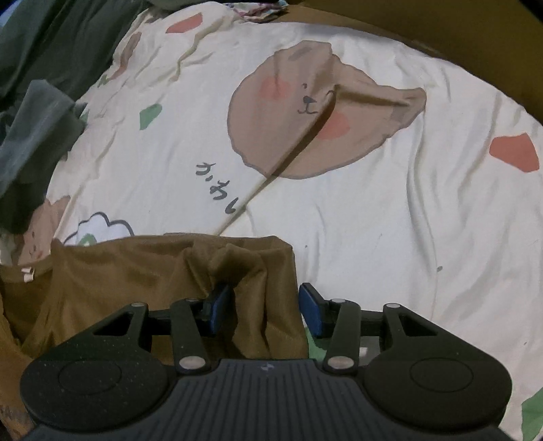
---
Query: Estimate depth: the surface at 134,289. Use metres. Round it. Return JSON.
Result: {"answer_m": 0.16}
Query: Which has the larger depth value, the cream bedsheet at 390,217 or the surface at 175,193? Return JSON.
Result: {"answer": "surface at 175,193"}
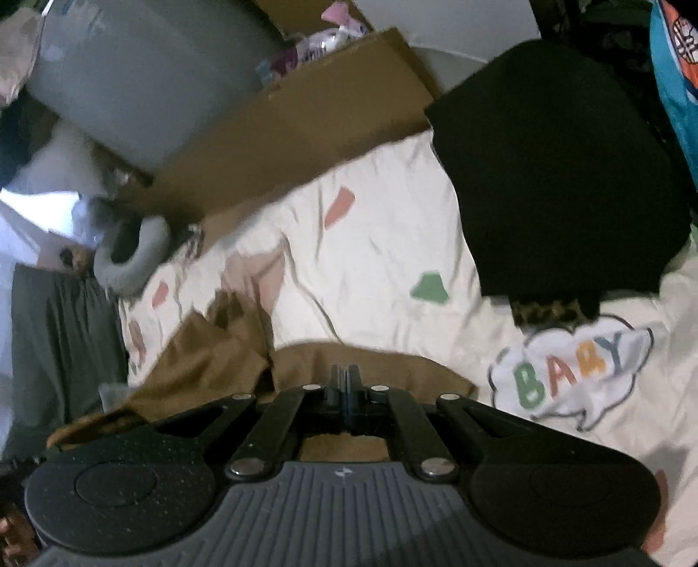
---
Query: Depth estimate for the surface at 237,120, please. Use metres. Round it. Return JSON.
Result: {"answer_m": 0.54}
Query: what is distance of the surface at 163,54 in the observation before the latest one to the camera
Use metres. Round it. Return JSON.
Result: {"answer_m": 0.34}
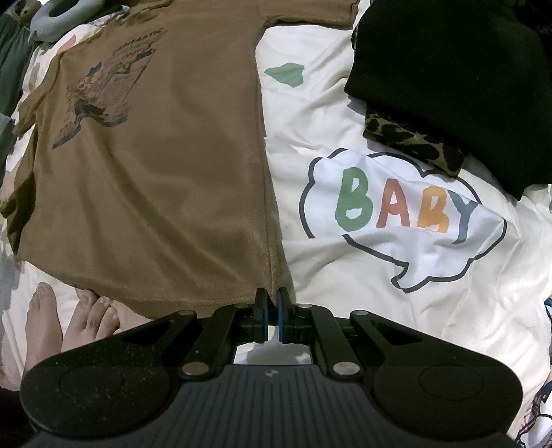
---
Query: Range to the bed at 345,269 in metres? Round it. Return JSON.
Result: {"answer_m": 0.19}
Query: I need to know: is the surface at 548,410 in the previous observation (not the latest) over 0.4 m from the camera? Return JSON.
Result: {"answer": false}
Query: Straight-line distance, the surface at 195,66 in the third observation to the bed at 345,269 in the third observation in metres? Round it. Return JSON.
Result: {"answer_m": 0.30}
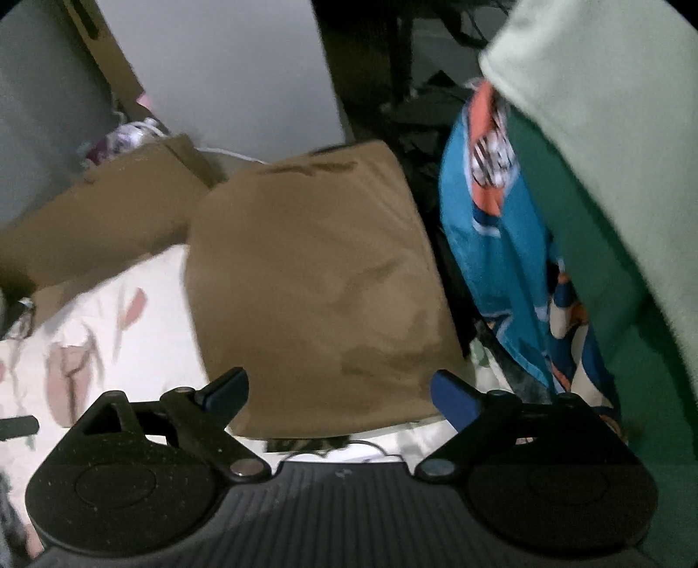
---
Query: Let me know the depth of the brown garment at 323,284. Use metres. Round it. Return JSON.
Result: {"answer_m": 0.32}
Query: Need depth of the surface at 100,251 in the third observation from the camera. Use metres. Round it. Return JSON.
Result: {"answer_m": 0.21}
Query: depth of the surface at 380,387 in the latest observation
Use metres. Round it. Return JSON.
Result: {"answer_m": 0.30}
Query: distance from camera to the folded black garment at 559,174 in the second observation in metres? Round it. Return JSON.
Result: {"answer_m": 0.24}
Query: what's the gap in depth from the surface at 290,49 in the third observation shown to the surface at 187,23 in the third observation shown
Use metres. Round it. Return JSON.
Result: {"answer_m": 0.06}
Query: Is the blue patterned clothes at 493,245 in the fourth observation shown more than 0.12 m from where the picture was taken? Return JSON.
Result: {"answer": true}
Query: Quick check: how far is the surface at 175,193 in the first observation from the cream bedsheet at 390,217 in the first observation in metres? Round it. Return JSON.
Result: {"answer_m": 0.18}
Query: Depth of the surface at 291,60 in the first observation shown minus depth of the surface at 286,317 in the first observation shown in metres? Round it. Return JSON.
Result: {"answer_m": 0.12}
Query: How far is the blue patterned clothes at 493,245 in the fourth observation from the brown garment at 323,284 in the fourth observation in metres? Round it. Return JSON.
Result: {"answer_m": 0.17}
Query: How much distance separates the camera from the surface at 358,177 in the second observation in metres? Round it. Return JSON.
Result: {"answer_m": 0.54}
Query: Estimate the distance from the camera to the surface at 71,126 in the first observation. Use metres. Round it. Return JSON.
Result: {"answer_m": 0.31}
